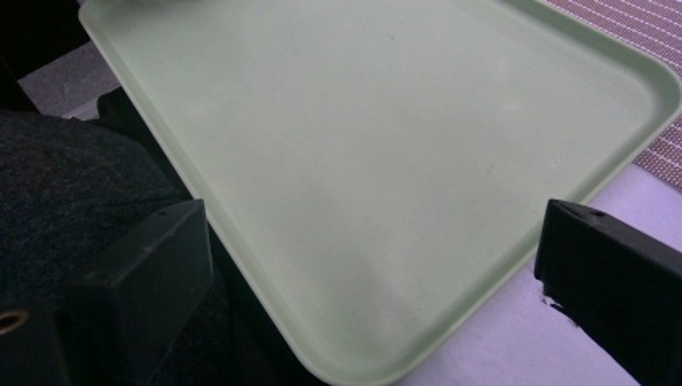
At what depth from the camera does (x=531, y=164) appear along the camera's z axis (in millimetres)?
196

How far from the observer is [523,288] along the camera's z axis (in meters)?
0.166

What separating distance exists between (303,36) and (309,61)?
30 mm

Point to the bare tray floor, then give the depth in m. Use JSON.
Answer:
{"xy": [386, 161], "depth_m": 0.205}

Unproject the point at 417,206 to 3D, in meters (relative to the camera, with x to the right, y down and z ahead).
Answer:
(0.042, 0.007, 0.190)

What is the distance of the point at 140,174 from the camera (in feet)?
0.725

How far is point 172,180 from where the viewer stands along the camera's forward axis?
0.730ft

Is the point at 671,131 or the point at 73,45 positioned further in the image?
the point at 73,45

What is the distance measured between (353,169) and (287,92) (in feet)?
0.258

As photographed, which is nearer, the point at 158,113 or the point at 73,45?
the point at 158,113

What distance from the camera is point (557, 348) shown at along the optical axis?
6.04 inches

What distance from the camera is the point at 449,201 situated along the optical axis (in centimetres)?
19.0

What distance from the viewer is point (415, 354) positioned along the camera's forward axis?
148 mm

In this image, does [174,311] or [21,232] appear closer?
[174,311]

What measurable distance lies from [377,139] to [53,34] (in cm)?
146.1

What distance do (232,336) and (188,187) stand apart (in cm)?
8.5

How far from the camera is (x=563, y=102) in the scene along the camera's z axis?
0.706ft

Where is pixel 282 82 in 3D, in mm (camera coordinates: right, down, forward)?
(-40, -78, 244)
